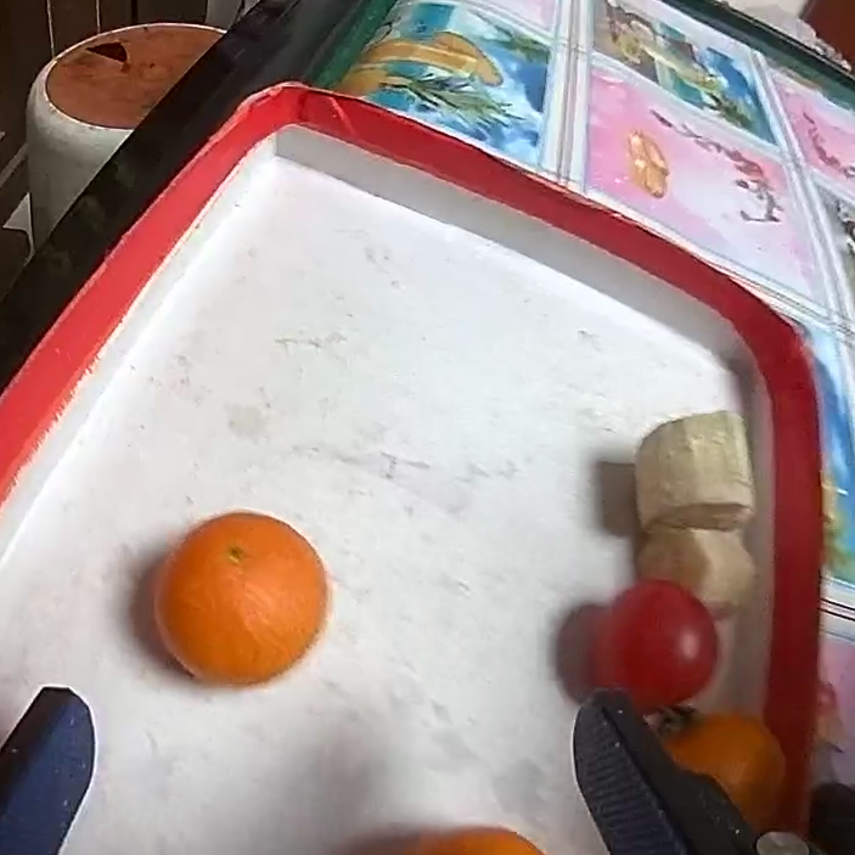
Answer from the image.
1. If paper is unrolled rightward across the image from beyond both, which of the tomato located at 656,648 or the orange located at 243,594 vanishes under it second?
the tomato
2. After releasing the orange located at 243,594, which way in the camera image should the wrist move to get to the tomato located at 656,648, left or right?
right
